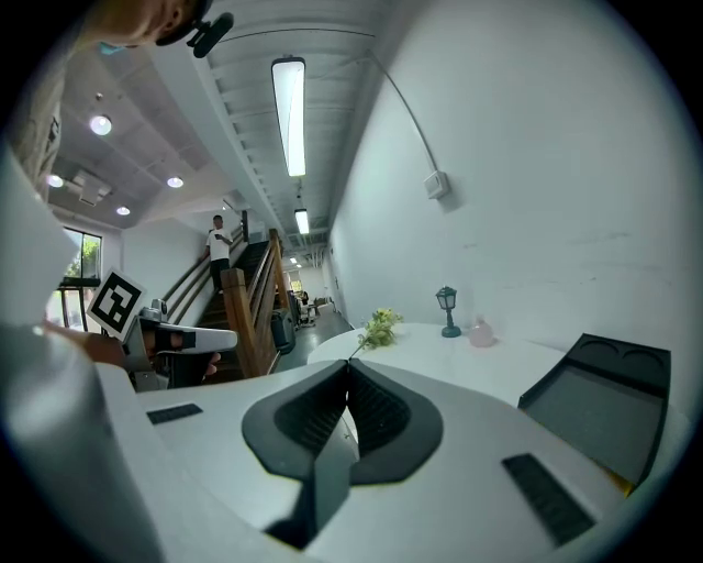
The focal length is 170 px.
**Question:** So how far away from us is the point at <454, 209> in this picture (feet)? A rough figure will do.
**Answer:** Its depth is about 2 feet.

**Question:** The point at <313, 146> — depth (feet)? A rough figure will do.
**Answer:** 5 feet or so.

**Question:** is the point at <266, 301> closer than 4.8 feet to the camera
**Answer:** nope

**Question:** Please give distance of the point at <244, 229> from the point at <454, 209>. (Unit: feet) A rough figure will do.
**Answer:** The distance is about 17 feet.

